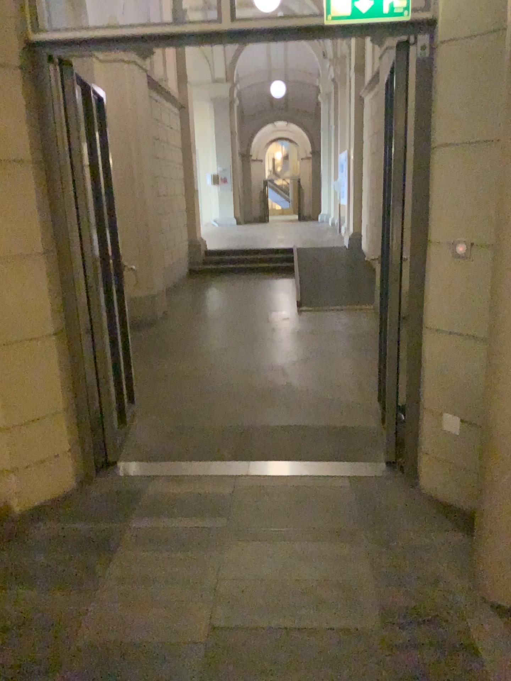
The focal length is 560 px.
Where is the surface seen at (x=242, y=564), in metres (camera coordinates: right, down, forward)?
(-0.05, 0.94, 2.29)

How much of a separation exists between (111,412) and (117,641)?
4.84ft

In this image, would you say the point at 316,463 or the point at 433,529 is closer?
the point at 433,529

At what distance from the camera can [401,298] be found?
294 cm

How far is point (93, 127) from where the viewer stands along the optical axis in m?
3.09

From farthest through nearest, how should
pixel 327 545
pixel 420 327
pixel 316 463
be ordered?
pixel 316 463
pixel 420 327
pixel 327 545

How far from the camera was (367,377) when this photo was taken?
14.8 ft

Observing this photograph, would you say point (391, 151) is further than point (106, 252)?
No

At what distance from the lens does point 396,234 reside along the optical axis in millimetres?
3041

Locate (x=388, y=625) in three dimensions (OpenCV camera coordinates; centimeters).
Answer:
(46, 101, 195)

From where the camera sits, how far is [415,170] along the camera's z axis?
263 cm

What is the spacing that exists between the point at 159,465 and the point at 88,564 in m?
0.87

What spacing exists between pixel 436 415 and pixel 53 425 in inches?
74.2

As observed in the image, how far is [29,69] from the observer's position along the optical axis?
2545 mm

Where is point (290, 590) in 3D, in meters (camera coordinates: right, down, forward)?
(0.13, 0.97, 2.13)

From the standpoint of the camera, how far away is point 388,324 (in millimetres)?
3277

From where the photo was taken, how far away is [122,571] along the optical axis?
2.27 meters

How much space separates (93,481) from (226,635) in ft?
4.40

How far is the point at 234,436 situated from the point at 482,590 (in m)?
1.74

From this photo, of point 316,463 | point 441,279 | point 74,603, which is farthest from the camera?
point 316,463

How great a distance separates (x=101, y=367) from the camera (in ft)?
10.3

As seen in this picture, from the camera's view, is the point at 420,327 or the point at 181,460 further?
the point at 181,460

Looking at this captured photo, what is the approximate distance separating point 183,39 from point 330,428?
7.61ft
